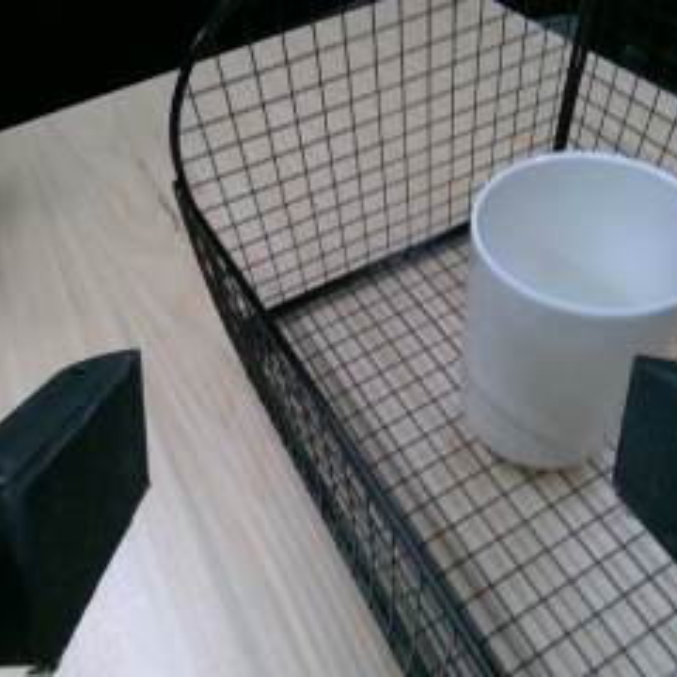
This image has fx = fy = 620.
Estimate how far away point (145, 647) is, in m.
0.229
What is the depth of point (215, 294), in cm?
28.8
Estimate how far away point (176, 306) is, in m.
0.340
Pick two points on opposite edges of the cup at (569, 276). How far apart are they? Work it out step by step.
Real size ≈ 11.4 cm
Edges: (475, 431), (640, 162)
Apparent size = √((640 − 475)² + (431 − 162)²) = 316 px
